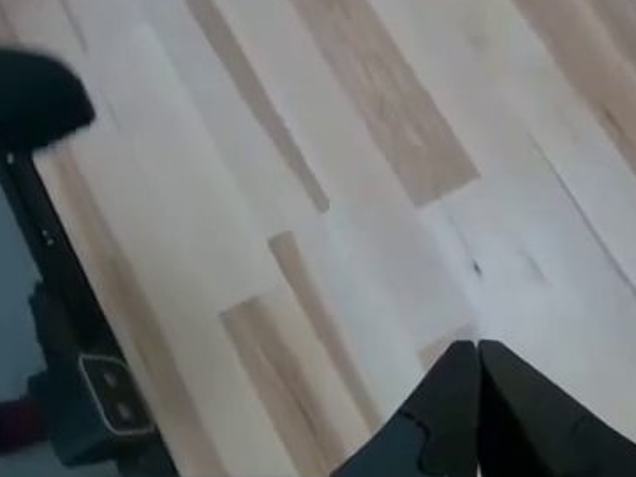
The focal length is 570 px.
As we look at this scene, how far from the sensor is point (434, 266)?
1.073ft

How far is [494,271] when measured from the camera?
32.2 centimetres

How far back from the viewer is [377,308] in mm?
323

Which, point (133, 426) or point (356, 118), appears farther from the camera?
point (356, 118)

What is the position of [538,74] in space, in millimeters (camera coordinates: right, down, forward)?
(145, -108, 362)

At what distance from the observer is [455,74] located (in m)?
0.37

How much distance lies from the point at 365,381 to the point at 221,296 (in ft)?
0.31

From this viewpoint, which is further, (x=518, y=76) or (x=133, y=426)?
(x=518, y=76)

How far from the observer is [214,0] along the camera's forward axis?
1.335 feet

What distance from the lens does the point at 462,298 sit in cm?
31.9

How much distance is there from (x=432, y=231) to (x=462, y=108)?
0.09 m

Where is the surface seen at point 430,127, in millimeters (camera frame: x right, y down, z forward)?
(72, -70, 358)

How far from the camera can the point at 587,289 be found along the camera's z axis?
31.1cm

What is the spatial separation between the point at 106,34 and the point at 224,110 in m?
0.10

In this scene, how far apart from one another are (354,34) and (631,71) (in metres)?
0.19

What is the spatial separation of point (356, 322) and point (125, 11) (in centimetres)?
26.0

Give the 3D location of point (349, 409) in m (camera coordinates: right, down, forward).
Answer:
(0.018, 0.092, 0.306)

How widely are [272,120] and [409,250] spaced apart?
0.393 feet

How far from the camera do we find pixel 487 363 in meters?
0.09

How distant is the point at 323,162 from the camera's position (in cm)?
35.6
